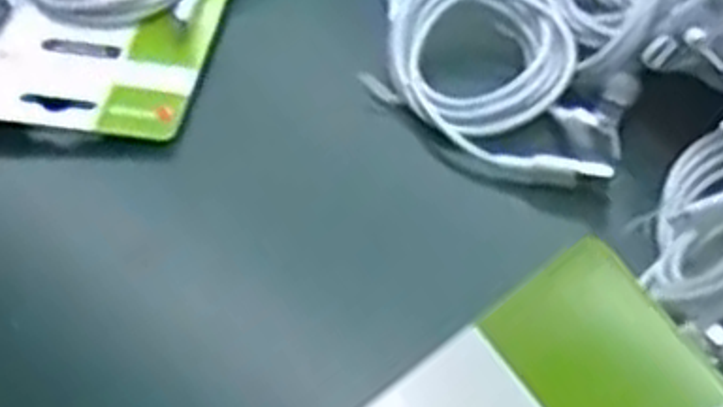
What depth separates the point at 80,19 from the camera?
0.561 meters

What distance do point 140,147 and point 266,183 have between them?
0.193 ft

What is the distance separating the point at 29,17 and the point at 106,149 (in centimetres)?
7.2

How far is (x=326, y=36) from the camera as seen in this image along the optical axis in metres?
0.559

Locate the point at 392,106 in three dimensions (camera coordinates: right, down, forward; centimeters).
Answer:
(1.3, -4.1, 53.2)

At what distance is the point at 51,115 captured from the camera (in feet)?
1.739

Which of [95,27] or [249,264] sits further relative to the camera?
[249,264]

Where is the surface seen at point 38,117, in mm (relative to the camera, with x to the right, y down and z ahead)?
(-130, -35, 530)

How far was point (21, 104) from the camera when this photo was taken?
0.530 m

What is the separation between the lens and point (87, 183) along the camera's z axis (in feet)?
1.818

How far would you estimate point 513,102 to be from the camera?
52.1cm

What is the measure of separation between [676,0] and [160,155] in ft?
0.729

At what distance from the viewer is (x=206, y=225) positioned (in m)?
0.591

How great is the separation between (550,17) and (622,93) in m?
0.046

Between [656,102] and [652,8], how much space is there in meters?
0.040

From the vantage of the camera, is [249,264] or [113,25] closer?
[113,25]

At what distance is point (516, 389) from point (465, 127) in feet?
0.936

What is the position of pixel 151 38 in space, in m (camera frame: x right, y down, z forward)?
(-0.090, -0.071, 0.561)

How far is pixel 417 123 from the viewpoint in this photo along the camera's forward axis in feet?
1.753

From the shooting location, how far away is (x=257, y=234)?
23.33 inches
